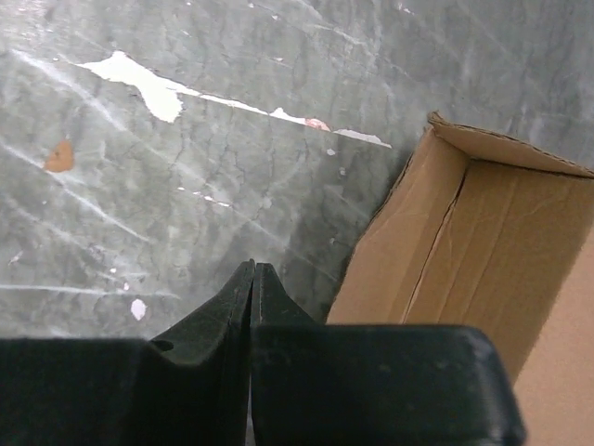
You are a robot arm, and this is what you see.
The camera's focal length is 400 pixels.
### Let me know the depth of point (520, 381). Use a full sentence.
Along the camera's viewing axis, point (520, 381) is 5.1 inches out.

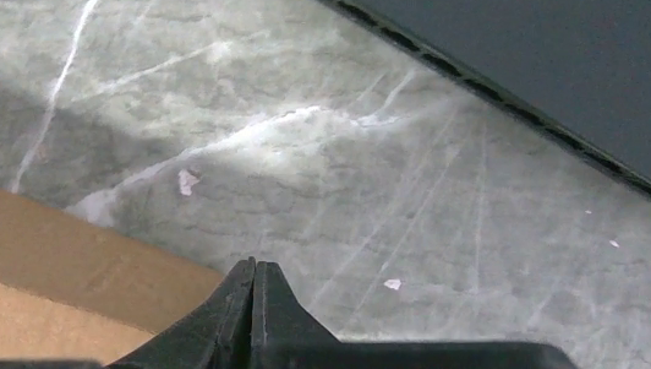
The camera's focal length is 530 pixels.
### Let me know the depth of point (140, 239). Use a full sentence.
Along the camera's viewing axis, point (140, 239) is 6.7 inches out.

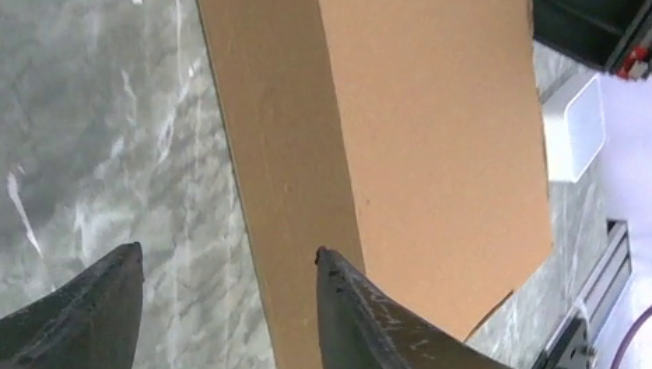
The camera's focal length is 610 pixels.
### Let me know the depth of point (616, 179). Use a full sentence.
Along the camera's viewing axis, point (616, 179) is 29.2 inches out.

